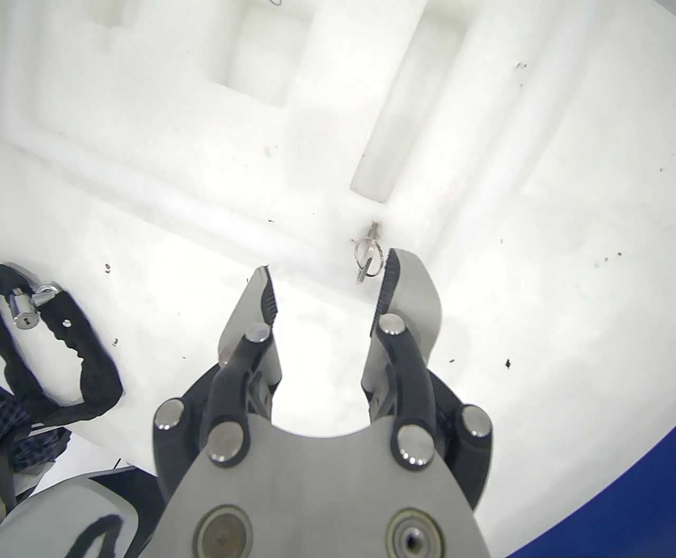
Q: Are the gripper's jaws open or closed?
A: The gripper's jaws are open, with a gap between them.
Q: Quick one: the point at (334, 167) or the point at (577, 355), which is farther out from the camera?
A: the point at (577, 355)
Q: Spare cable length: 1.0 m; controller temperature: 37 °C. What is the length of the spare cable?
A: The spare cable is 1.0 m long.
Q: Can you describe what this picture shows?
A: A two-fingered robot gripper reaches over a white surface with recessed slots, close to a small metal ring with metal pieces on it, while a black-covered loop with a metal lock lies off to the left.
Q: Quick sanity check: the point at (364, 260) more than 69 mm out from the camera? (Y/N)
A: Y
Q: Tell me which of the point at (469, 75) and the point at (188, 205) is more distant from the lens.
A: the point at (188, 205)
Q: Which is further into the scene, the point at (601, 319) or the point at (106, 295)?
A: the point at (106, 295)
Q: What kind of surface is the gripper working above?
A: It is above a white surface with recessed slots and some small dark specks on it.
